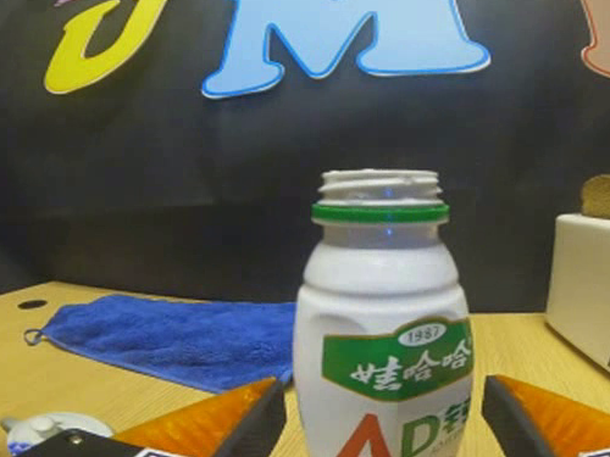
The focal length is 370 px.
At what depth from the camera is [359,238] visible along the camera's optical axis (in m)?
0.099

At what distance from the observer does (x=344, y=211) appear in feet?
0.320

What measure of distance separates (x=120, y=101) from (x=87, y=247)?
29.9 centimetres

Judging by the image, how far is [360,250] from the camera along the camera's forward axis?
0.099 m

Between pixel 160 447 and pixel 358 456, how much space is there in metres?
0.065

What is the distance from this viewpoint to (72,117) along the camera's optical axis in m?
0.530

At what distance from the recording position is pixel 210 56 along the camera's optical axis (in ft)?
1.562

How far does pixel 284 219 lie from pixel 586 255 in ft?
1.146

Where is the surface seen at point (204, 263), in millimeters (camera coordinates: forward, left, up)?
(522, 148, -55)

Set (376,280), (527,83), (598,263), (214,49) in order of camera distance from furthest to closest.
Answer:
(214,49), (527,83), (598,263), (376,280)

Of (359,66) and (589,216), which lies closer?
(589,216)

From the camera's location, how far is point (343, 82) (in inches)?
16.55

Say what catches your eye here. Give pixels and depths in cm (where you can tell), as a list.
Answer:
- white teapot (53, 427)
- uncapped water bottle (382, 346)
- rumpled blue towel (177, 339): 33.1 cm

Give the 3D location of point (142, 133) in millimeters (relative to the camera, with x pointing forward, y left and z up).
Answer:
(527, 265, 177)

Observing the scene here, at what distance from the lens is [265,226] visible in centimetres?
48.2

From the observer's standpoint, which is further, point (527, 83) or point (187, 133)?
point (187, 133)

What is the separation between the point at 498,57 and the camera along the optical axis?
1.153ft

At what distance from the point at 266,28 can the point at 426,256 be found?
1.613 ft
